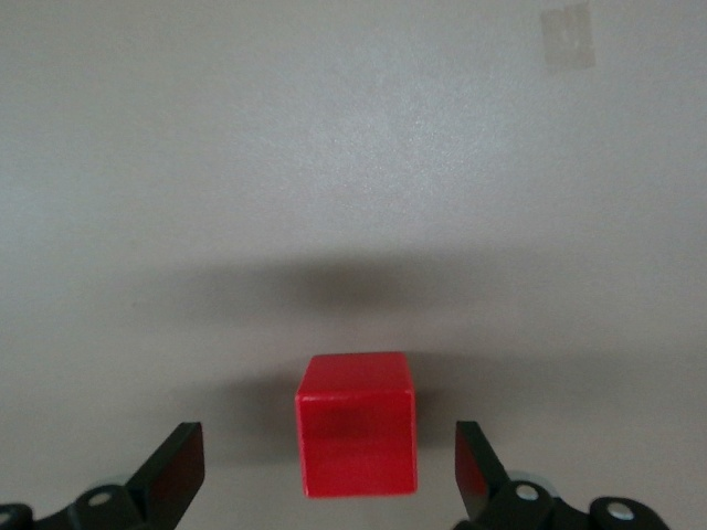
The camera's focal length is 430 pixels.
Prompt: Is the red block at 358,424 left or right of the robot hand?
Response: right

Prompt: What is the projected distance from the fingertips to the red block at 358,424 along the approach direction?
Response: roughly 1.7 centimetres

